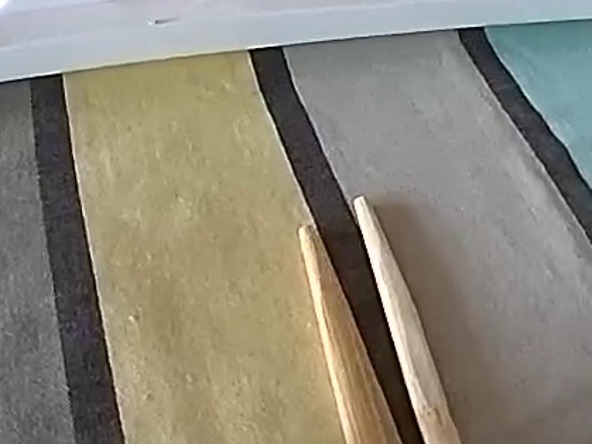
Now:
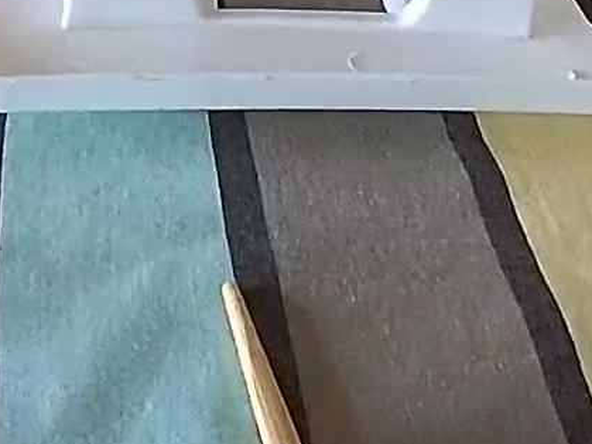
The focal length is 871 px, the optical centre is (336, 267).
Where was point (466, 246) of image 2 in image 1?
[15, 204]
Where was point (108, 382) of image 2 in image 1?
out of view
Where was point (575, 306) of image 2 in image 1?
[108, 248]
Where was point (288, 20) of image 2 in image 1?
out of view
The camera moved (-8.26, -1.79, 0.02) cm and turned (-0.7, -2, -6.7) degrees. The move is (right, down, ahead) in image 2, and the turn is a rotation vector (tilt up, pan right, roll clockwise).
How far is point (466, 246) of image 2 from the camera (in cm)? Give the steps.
Same point in image 1: (15, 204)
Lens distortion: too large to triangulate
Depth by eye ≈ 16.9 cm
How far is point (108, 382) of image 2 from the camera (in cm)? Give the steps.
Same point in image 1: out of view, so can't triangulate
Depth by eye ≈ 14.1 cm
